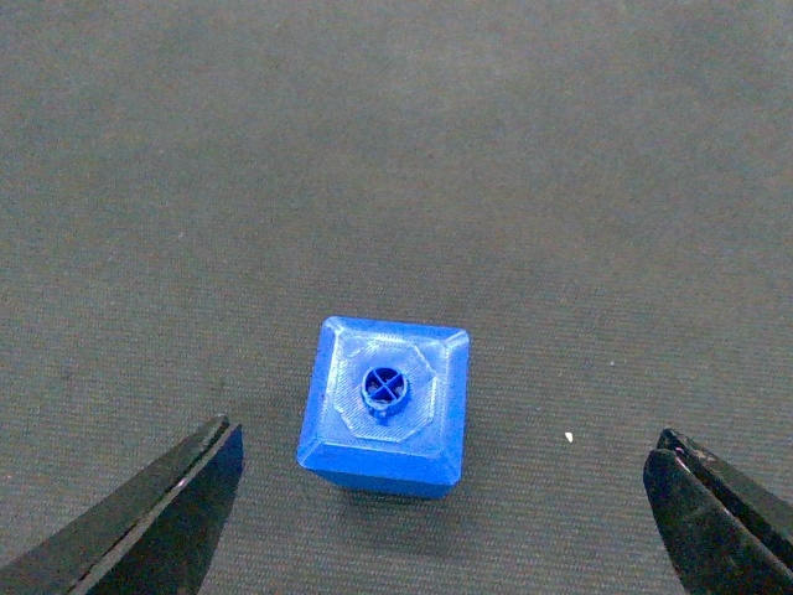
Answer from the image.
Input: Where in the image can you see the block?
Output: (387, 407)
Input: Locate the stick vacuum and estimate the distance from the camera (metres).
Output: There isn't a stick vacuum in this view.
